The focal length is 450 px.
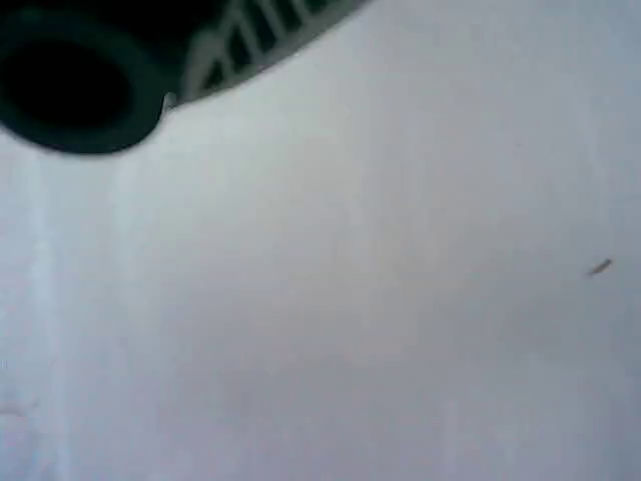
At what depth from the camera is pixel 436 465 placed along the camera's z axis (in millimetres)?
230

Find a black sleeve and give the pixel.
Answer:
[69,90]

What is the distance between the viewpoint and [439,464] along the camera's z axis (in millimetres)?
229

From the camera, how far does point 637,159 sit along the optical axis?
0.207 meters

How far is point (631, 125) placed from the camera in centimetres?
20.6

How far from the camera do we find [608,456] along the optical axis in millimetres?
217
